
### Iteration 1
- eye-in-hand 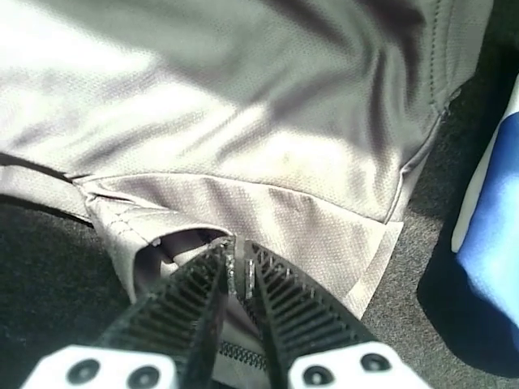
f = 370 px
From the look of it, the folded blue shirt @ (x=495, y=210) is 14.7 cm from the camera.

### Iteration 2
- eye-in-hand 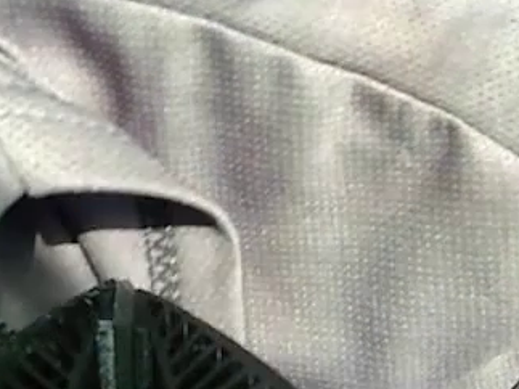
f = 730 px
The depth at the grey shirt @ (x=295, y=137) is 14.1 cm.
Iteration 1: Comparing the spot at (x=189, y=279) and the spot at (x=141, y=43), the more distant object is the spot at (x=141, y=43).
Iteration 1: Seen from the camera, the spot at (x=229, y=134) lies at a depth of 17.6 cm.

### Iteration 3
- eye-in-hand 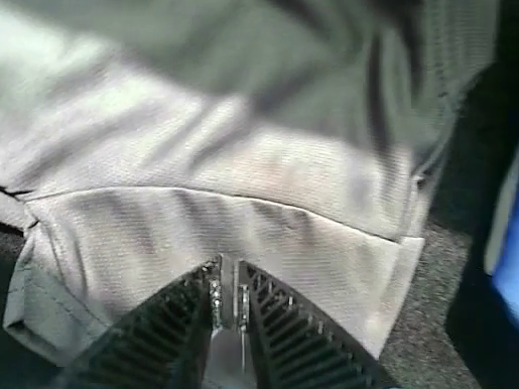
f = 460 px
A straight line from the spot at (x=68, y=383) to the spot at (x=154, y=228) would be 9.1 cm long.
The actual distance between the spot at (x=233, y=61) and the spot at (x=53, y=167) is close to 8.0 cm.

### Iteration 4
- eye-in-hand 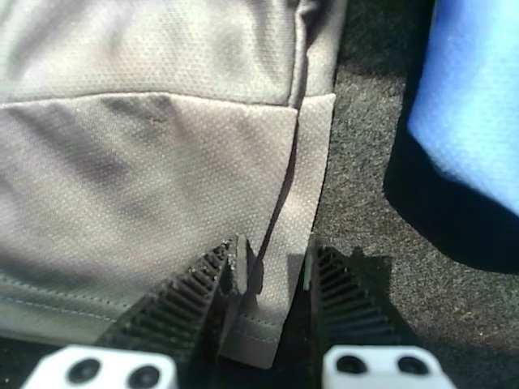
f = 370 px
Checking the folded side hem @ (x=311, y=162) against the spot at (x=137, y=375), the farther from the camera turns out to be the folded side hem @ (x=311, y=162).
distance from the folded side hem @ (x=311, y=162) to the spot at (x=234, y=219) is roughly 3.3 cm
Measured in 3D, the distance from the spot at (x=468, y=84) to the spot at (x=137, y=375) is 9.2 cm.
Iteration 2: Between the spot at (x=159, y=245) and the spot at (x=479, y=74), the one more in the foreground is the spot at (x=159, y=245).
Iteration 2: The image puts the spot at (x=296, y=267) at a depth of 14.8 cm.
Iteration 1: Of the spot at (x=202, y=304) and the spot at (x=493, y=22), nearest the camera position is the spot at (x=202, y=304).
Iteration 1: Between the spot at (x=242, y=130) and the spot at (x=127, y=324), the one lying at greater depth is the spot at (x=242, y=130).
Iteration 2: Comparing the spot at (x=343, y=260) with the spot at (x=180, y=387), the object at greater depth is the spot at (x=343, y=260).
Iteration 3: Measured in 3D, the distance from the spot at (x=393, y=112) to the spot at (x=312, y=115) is 3.3 cm.
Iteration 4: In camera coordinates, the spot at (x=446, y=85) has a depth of 8.4 cm.
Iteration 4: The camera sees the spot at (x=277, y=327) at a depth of 13.8 cm.
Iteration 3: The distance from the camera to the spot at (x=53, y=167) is 17.0 cm.
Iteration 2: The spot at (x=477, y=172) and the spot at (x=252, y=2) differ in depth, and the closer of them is the spot at (x=252, y=2).
